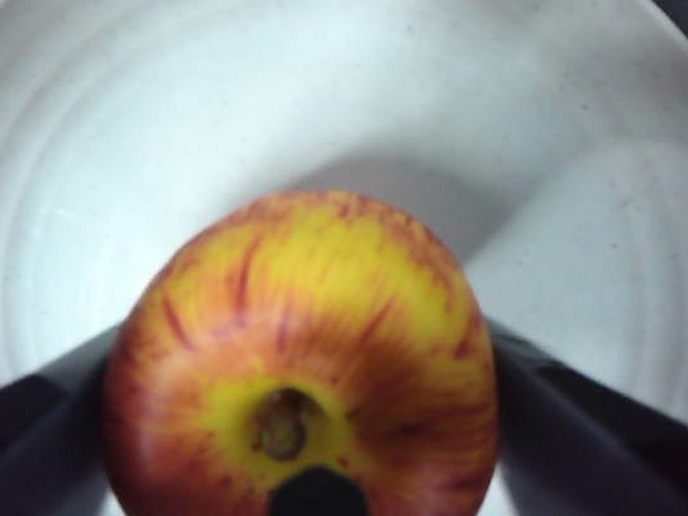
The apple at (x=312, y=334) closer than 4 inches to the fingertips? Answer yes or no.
yes
